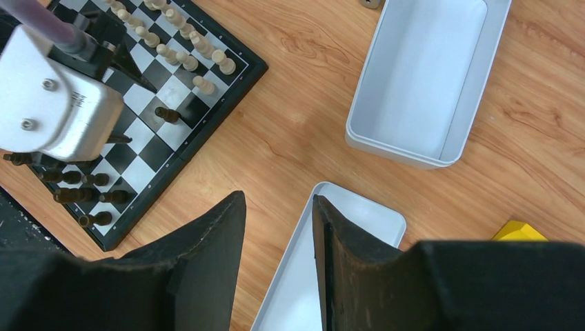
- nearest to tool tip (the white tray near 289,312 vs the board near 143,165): the white tray
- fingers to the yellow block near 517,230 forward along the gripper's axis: 4.3cm
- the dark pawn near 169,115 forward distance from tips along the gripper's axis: 16.3cm
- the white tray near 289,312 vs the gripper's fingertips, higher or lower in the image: lower
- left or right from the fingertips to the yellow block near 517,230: right
